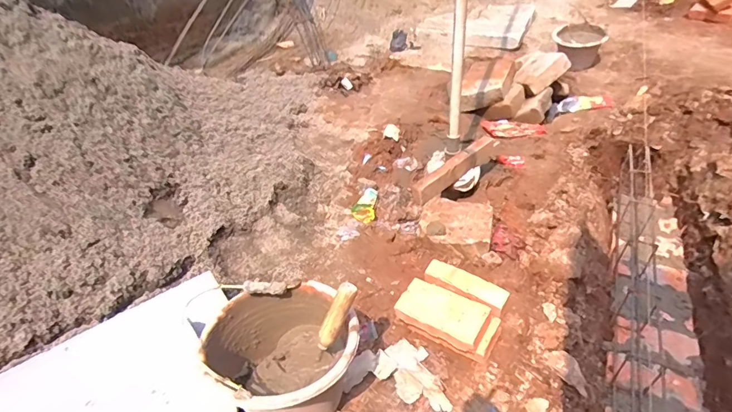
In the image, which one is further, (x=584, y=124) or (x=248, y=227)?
(x=584, y=124)

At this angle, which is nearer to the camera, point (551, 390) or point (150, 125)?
point (551, 390)

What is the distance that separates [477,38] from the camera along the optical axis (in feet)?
7.031

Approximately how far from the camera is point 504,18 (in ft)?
7.343

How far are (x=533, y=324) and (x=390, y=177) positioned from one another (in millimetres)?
655

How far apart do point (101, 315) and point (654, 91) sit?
6.431 ft

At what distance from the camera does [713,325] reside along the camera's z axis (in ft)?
3.384

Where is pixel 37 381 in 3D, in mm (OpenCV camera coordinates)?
(-555, 295, 713)

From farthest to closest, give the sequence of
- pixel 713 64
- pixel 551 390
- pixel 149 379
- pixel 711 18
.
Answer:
pixel 711 18 → pixel 713 64 → pixel 551 390 → pixel 149 379

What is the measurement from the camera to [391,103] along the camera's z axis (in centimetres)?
177.9

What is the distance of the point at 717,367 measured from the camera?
3.154 ft

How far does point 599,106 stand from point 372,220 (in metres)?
1.080

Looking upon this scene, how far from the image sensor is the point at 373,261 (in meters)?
1.129

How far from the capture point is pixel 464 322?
87.1cm

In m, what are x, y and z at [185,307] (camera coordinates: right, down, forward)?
(-0.338, 0.191, 0.793)

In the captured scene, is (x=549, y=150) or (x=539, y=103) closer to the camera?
(x=549, y=150)

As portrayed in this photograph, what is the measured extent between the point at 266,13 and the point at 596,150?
1712 millimetres

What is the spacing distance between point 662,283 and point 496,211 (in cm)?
49.4

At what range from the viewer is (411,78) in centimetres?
198.0

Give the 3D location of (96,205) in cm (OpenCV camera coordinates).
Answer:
(-57.1, -0.1, 89.4)

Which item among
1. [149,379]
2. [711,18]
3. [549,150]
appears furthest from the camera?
[711,18]

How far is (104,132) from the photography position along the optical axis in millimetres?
961

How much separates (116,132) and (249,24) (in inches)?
57.25
